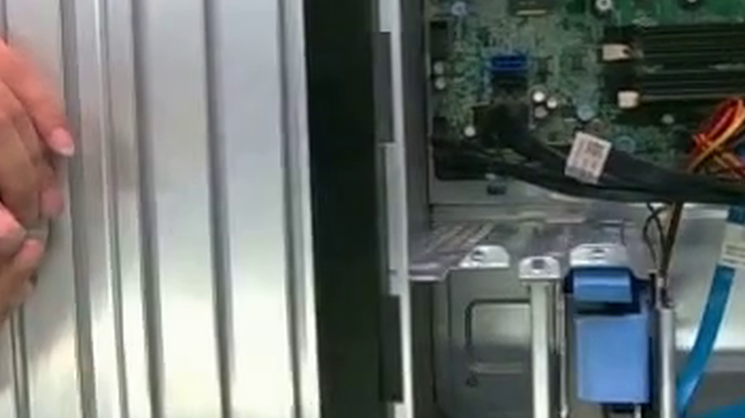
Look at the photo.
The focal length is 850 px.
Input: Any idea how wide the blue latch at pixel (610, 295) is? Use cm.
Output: 2.3 centimetres
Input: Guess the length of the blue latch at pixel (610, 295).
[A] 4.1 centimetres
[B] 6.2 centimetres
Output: [A] 4.1 centimetres
